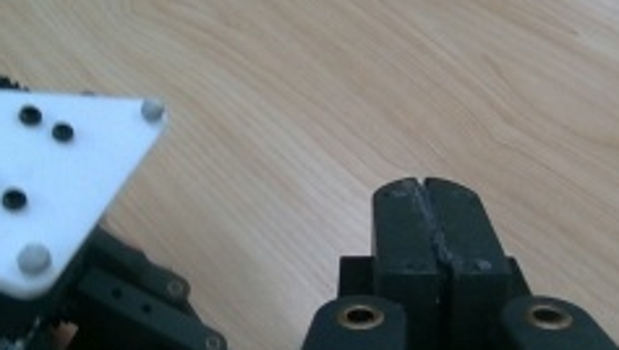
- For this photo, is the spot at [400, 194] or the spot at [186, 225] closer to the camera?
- the spot at [400, 194]
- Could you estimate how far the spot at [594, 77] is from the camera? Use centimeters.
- 31.0 cm
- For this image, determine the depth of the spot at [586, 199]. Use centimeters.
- 25.8 cm
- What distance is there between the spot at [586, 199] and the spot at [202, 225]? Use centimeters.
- 18.4 cm
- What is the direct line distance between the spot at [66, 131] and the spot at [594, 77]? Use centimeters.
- 28.2 cm
